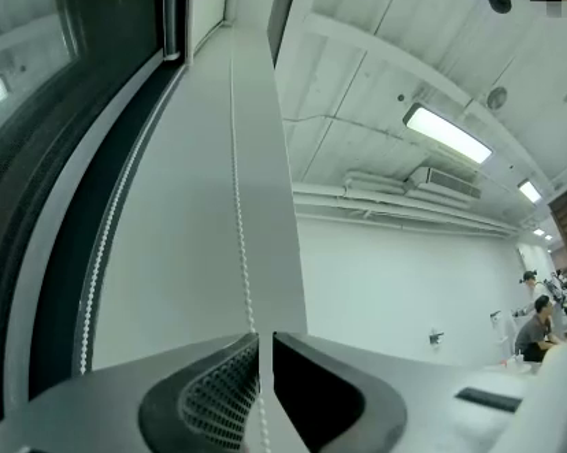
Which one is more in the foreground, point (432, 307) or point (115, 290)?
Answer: point (115, 290)
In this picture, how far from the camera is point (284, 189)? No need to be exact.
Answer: about 31 centimetres
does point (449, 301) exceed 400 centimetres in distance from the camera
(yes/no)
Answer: no
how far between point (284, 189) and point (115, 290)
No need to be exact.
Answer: about 26 centimetres
